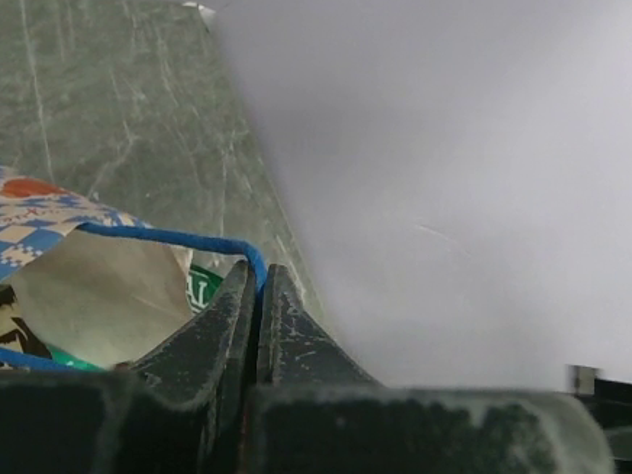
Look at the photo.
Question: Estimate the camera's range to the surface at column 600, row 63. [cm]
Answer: 71.2 cm

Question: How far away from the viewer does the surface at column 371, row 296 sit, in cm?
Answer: 95.9 cm

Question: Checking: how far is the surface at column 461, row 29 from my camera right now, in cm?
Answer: 77.1 cm

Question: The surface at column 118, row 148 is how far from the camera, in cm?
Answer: 67.4 cm

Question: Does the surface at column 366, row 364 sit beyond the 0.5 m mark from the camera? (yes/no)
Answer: Yes

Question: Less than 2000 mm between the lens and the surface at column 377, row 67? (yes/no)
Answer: Yes

